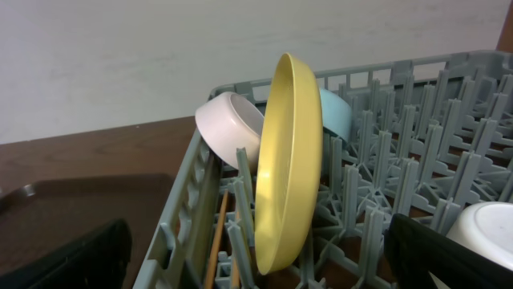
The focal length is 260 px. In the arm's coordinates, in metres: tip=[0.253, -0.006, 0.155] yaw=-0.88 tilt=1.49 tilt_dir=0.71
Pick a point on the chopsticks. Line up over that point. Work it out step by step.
Chopsticks: at (218, 236)
Spot straight below the gripper: below the image
Offset right in the image ≈ -0.065 m
Offset up in the image ≈ 0.133 m
Image right, in the arm's axes = (cos(yaw), sin(yaw)) = (cos(-0.88), sin(-0.88)) = (0.637, -0.771)
Image up, in the arm's axes = (-sin(yaw), cos(yaw)) = (0.771, 0.637)
Move = offset right · image right + offset up · image up = -0.065 · (0.637, -0.771) + 0.133 · (0.771, 0.637) = (0.061, 0.135) m
New position = tip + move = (0.253, -0.006) + (0.061, 0.135) = (0.314, 0.129) m
Length of the move = √(0.061² + 0.135²) = 0.148 m
Lined up before moving (within 0.02 m)? 0.148 ≥ 0.02, so no
